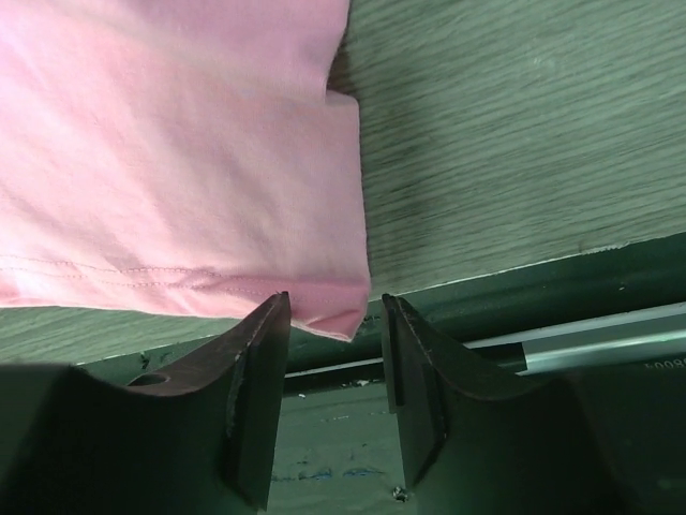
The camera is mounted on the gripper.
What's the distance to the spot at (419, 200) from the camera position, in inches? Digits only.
5
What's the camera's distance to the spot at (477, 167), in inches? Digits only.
5
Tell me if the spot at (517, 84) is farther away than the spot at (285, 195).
nope
